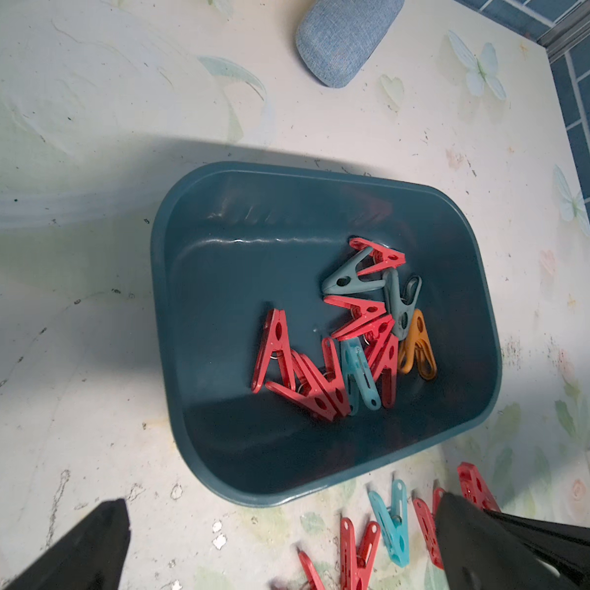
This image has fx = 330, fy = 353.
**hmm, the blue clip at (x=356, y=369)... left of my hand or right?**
To center on the blue clip at (x=356, y=369), the arm must translate right.

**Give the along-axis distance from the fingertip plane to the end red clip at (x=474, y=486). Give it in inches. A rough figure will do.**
The axial distance from the jaws to the end red clip at (x=474, y=486) is 5 inches.

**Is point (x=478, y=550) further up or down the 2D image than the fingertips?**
In the 2D image, point (x=478, y=550) appears further down.

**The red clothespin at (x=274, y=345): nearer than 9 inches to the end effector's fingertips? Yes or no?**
yes

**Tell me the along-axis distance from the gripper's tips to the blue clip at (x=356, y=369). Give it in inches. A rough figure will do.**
The fingertips would draw even with the blue clip at (x=356, y=369) after a forward move of 6 inches.

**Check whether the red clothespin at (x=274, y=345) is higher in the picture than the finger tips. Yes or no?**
Yes.

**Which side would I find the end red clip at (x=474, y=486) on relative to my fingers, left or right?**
In this image, the end red clip at (x=474, y=486) sits on the gripper's right.

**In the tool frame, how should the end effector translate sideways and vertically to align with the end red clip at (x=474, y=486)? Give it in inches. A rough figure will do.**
To line the gripper up with the end red clip at (x=474, y=486) in its own frame, it should move 7 inches to the right and 7 inches down.

